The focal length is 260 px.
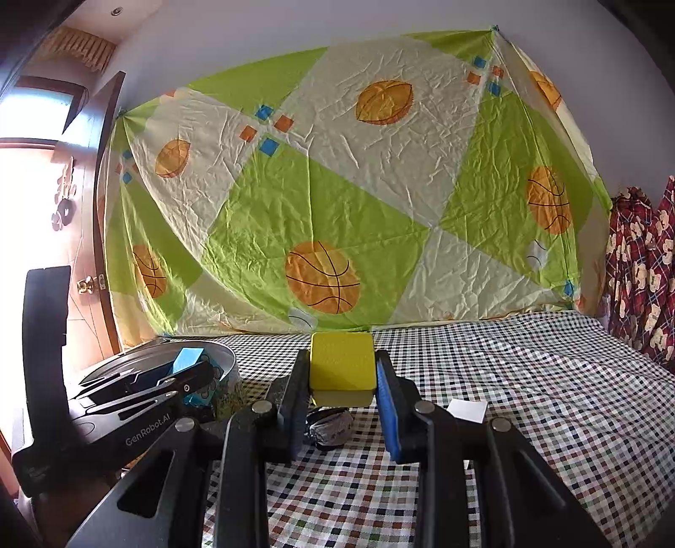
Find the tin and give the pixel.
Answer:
[228,362]

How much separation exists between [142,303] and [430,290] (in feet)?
2.625

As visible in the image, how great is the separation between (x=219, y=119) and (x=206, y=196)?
208 millimetres

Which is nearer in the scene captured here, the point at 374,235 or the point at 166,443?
the point at 166,443

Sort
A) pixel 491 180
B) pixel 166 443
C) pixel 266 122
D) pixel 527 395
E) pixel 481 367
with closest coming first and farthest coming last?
1. pixel 166 443
2. pixel 527 395
3. pixel 481 367
4. pixel 491 180
5. pixel 266 122

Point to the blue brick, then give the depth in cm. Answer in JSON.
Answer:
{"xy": [187, 358], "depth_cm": 18.0}

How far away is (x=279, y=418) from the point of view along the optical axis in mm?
73

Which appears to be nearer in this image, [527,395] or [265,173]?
[527,395]

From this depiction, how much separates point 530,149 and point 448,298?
409 millimetres

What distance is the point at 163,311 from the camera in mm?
599

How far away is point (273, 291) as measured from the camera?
0.559m

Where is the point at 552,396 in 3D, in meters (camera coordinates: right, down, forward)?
(0.251, 0.126, 0.211)

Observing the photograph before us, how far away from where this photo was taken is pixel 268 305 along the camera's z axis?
579 millimetres

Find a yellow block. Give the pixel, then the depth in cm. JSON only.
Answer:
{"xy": [342, 362], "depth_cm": 10.7}

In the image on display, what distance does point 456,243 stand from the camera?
0.479 meters

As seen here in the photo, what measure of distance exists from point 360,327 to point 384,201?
0.269 metres

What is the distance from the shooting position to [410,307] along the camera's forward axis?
0.524m

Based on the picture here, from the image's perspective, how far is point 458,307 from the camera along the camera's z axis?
19.88 inches

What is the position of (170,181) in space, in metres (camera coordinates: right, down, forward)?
(-0.452, -0.291, 0.536)

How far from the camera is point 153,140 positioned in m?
0.523
